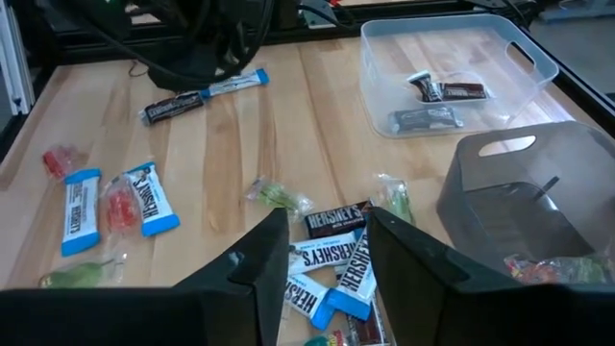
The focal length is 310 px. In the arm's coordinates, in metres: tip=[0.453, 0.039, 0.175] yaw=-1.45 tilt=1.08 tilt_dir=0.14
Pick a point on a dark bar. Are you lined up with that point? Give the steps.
Dark bar: at (173, 104)
Going straight down, the gripper lands at: (327, 343)
Offset right in the image: about -0.188 m
Offset up in the image: about 0.273 m
Image right, in the arm's axes = (cos(yaw), sin(yaw)) = (cos(-1.45), sin(-1.45)) = (0.121, -0.993)
Image up, in the arm's axes = (-sin(yaw), cos(yaw)) = (0.993, 0.121)
Move = offset right * image right + offset up * image up = -0.188 * (0.121, -0.993) + 0.273 * (0.993, 0.121) = (0.248, 0.220) m
New position = tip + move = (0.453, 0.039) + (0.248, 0.220) = (0.701, 0.259) m
Distance to move = sqrt(0.248^2 + 0.220^2) = 0.332 m
Lined up (within 0.02 m)? 0.332 >= 0.02, so no
